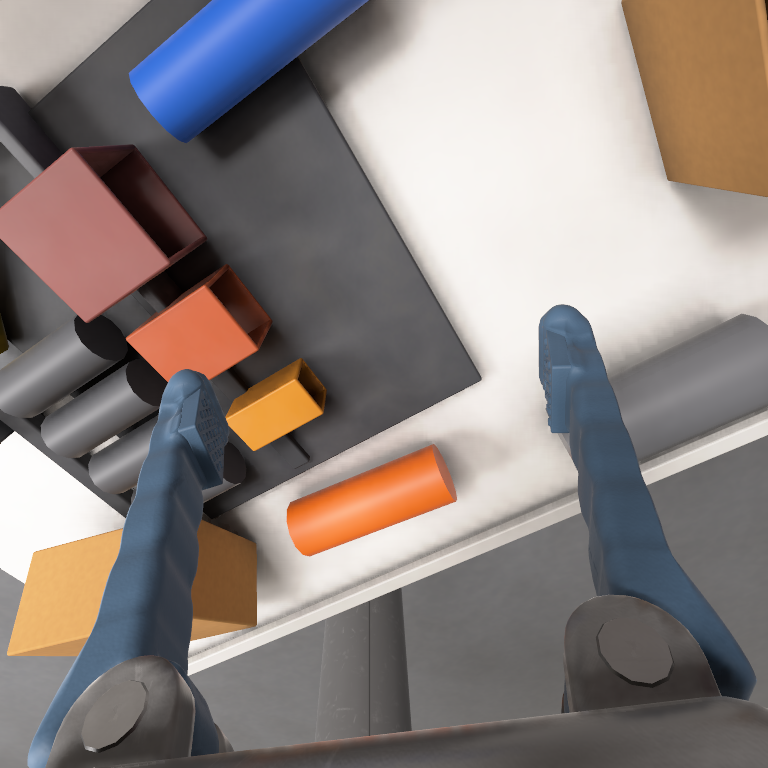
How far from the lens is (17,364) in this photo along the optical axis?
10.98 inches

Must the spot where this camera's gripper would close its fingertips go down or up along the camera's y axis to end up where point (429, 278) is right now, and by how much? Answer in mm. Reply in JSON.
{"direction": "up", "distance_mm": 66}

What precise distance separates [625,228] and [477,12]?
0.498 ft

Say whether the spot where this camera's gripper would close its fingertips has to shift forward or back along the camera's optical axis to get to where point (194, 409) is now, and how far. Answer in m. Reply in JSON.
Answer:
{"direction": "back", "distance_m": 0.027}

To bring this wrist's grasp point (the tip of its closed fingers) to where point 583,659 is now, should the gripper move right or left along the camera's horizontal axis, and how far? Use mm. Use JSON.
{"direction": "right", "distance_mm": 31}

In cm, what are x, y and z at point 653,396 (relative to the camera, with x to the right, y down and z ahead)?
(17.6, 0.8, 29.2)

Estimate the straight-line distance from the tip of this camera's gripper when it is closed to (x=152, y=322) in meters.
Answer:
0.148

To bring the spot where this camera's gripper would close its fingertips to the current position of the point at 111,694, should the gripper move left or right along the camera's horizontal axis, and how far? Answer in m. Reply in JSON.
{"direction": "left", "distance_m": 0.039}

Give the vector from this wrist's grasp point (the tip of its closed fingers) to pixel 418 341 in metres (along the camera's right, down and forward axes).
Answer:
(0.027, -0.025, 0.133)

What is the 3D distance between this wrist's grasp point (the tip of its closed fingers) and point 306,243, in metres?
0.136

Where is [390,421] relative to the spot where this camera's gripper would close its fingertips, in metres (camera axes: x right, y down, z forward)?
(0.008, 0.033, 0.165)

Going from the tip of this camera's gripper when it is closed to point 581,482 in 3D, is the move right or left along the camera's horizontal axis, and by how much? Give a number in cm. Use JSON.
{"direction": "right", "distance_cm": 5.1}

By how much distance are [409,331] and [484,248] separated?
2.85 inches

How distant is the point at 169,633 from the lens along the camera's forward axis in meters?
0.091

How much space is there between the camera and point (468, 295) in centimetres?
30.6

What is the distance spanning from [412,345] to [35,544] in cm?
39.5

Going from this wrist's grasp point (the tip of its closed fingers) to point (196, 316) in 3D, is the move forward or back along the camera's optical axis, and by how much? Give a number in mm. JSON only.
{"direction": "forward", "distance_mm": 71}

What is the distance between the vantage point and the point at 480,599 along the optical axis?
168.2 cm

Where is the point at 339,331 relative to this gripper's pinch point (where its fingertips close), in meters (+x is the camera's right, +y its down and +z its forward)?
(-0.027, -0.031, 0.128)

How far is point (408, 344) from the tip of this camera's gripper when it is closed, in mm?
138
